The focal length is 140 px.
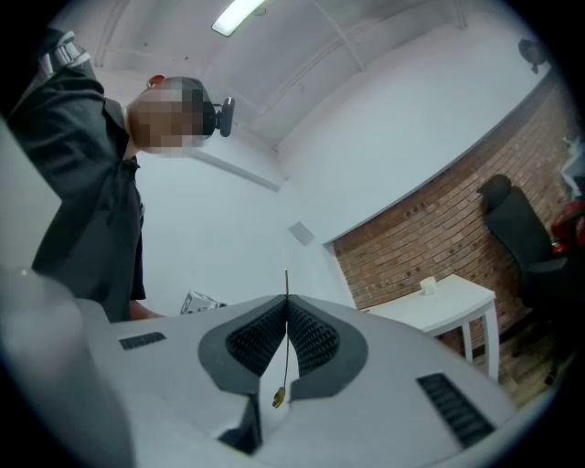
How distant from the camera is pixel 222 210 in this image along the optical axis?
3.048ft

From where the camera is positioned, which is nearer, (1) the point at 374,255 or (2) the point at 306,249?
(1) the point at 374,255

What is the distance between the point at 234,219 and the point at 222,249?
26.5 centimetres

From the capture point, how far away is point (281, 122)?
175.9 cm

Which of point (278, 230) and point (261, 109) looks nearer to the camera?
point (278, 230)

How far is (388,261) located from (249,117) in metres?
2.442

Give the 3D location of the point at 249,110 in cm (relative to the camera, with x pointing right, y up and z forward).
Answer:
(-57.8, 170.4, 153.5)

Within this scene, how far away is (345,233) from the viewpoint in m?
1.177

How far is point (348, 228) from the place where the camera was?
1101mm

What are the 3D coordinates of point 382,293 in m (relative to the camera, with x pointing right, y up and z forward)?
(0.747, -0.515, 0.950)

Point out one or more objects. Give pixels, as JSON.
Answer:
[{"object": "small white cup", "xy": [427, 286]}, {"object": "thin gold spoon", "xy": [279, 398]}]

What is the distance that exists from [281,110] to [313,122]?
501 millimetres

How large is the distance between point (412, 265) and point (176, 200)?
1.709 metres

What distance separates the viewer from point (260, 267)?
0.896 metres

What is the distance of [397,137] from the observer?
34.22 inches

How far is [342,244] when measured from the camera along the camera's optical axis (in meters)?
1.280

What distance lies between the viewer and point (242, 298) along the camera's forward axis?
0.705m
